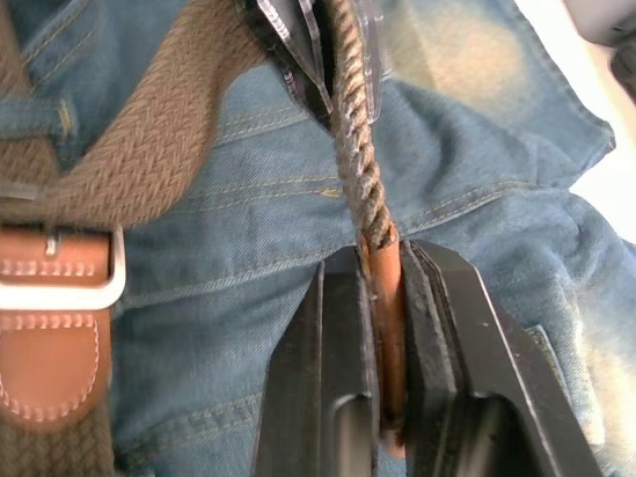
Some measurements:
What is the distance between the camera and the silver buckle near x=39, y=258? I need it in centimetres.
Approximately 13.8 cm
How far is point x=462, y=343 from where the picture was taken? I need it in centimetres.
Approximately 6.3 cm
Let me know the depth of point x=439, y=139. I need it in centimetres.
Approximately 25.7 cm
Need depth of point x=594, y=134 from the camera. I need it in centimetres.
Approximately 35.1 cm
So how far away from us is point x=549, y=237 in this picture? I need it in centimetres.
Approximately 24.5 cm
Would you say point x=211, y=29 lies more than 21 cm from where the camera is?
No
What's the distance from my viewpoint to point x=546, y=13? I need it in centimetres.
Approximately 42.9 cm
